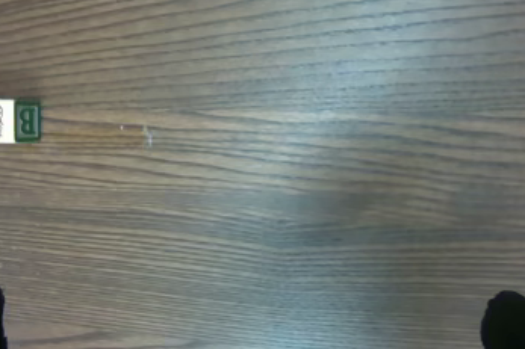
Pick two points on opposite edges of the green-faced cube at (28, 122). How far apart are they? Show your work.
Physical span ≈ 2.9 cm
Endpoints: (28, 100), (28, 141)
Span in the image = 141 - 100 = 41 px
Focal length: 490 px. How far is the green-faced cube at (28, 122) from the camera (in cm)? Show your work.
Distance = focal length * physical span / span in the image = 490 * 2.9 / 41 = 34.7 cm
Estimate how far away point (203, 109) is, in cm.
33.9
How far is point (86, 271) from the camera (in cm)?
36.3
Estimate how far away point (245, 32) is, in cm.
33.1
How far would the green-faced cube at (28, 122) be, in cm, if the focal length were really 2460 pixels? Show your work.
Distance = focal length * physical span / span in the image = 2460 * 2.9 / 41 = 174.0 cm
